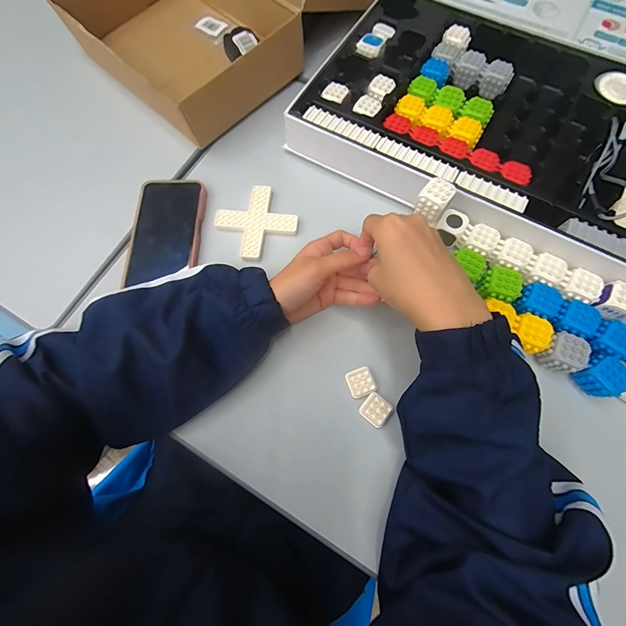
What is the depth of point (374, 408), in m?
0.311
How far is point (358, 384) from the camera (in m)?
0.319
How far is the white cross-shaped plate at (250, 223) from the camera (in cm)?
37.9
